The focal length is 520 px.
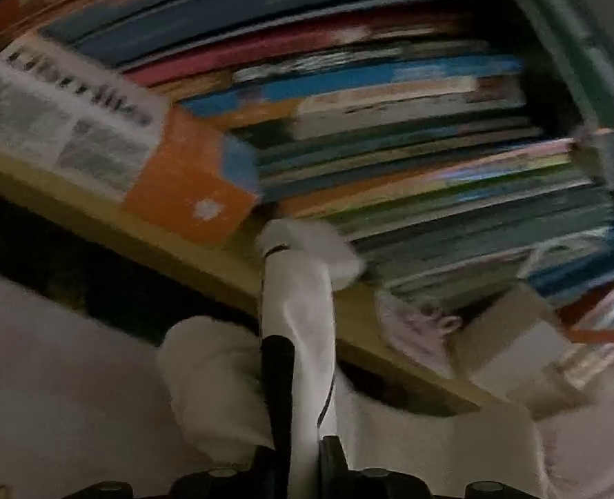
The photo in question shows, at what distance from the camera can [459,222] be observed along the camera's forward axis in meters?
0.331

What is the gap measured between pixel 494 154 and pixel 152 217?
0.672 ft

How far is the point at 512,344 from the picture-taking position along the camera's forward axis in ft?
1.107

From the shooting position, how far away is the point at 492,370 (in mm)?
349

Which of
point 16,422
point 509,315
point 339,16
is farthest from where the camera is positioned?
point 509,315

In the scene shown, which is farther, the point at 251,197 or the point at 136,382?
the point at 251,197

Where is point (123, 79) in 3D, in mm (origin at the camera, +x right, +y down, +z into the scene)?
(-91, -88, 240)

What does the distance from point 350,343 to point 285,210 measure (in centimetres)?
8.4

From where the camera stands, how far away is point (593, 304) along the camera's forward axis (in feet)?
1.221

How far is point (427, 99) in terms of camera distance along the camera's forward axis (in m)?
0.287

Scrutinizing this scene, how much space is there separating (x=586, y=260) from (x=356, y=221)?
19.5 centimetres

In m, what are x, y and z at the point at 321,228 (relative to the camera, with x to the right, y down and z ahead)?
(0.008, -0.012, 0.300)

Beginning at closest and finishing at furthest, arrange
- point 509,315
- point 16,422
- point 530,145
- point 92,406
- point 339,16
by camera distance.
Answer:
point 16,422, point 92,406, point 339,16, point 530,145, point 509,315

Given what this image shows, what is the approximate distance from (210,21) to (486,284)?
0.255 metres

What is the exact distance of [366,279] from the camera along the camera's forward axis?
0.343 m

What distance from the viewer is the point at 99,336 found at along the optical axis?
0.221 meters

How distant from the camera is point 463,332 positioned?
37.1 cm

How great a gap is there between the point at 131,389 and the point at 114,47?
167mm

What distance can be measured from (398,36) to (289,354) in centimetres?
19.6

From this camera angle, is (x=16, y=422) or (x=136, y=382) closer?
(x=16, y=422)

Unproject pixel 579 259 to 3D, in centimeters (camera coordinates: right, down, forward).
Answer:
(21.1, 0.2, 36.4)

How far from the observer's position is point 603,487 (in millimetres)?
328
